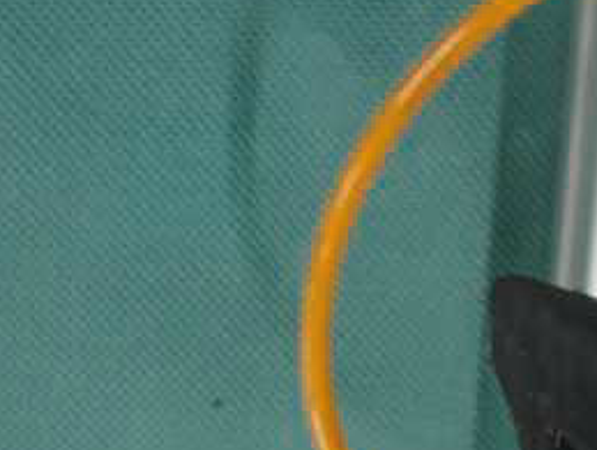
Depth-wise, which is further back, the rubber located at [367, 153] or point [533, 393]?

The rubber located at [367, 153].

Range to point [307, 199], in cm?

24.5 cm.

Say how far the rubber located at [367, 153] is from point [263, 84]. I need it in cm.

3.4 cm.

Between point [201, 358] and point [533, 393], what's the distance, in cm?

11.8 cm.

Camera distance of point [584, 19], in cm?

22.5 cm.

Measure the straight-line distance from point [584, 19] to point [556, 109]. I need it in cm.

2.0 cm.

